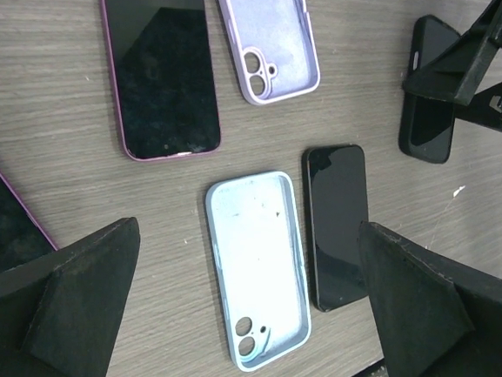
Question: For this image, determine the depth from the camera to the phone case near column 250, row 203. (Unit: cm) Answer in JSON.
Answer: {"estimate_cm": 29.8}

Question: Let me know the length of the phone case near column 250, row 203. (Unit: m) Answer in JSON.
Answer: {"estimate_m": 0.152}

